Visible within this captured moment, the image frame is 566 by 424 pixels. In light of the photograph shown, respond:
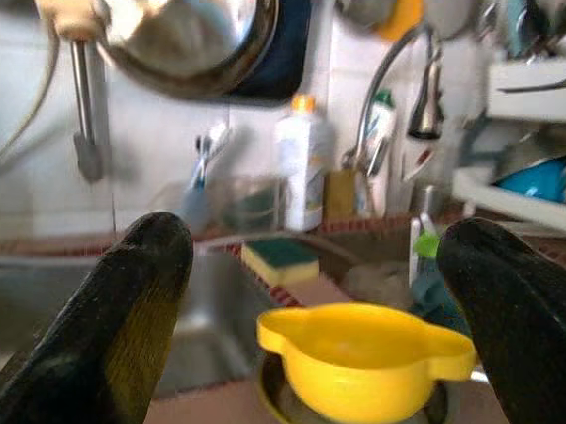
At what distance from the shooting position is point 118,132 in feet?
1.995

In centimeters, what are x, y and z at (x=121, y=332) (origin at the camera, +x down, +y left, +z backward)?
(1.9, 2.5, -6.3)

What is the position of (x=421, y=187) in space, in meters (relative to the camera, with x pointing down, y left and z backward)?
(-0.052, -0.285, -0.820)

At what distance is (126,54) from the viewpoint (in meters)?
0.537

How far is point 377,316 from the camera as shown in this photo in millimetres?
320

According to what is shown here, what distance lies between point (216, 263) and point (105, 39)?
34.7cm

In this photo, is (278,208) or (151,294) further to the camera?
(278,208)

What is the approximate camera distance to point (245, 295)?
55.1cm

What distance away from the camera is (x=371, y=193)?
2.509ft

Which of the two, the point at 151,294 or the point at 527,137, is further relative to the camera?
the point at 527,137

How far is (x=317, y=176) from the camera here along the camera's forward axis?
0.672 meters

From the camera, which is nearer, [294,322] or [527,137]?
[294,322]

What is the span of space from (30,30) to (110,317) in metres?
0.622

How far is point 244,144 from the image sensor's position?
69.5cm

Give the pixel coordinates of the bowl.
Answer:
(365,357)

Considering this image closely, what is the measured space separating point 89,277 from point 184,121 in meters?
0.608

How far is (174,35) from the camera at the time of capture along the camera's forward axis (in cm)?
53.9

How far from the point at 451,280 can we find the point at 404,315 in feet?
0.745
